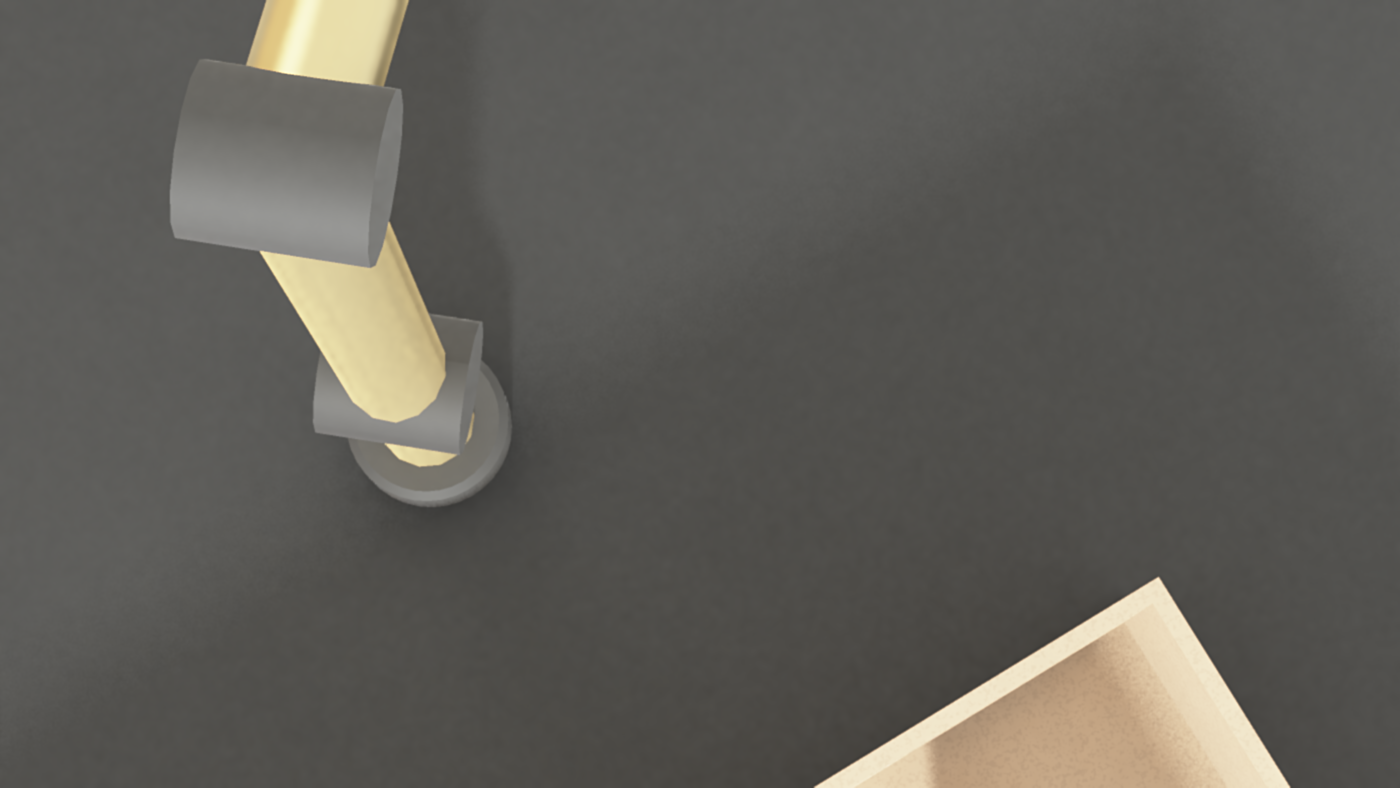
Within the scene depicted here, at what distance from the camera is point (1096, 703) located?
171.3 centimetres

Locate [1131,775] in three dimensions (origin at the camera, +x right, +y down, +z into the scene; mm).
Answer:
(200, 176, 1708)

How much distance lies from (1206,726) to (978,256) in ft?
0.82

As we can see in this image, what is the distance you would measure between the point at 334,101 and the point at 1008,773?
683mm

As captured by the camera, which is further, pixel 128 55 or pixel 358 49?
pixel 128 55

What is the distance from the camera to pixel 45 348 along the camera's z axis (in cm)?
174.2

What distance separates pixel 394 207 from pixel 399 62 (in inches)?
2.76

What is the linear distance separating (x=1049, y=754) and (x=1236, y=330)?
21.9 cm

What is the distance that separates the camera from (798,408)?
1735mm

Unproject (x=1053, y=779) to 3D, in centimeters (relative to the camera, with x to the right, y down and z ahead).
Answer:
(16.4, 17.8, 170.8)

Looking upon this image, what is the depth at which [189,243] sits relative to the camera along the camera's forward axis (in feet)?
5.73

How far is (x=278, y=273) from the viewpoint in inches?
49.04

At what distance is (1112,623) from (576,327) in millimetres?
305

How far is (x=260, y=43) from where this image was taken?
45.64 inches

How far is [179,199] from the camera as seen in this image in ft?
3.71

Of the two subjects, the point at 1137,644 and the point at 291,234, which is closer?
the point at 291,234

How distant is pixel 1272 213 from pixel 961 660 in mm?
258

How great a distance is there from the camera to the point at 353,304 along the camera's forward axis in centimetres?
128.2

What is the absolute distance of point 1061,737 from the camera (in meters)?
1.71

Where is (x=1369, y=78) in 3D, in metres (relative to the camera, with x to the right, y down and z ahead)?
(0.318, -0.150, 1.754)
